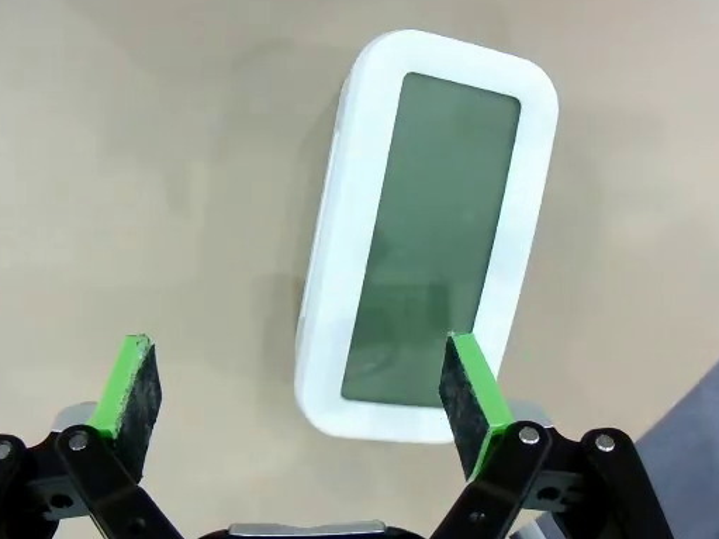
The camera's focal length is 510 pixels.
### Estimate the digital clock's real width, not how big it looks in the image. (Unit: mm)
Approx. 71 mm

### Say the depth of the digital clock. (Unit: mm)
Approx. 161 mm

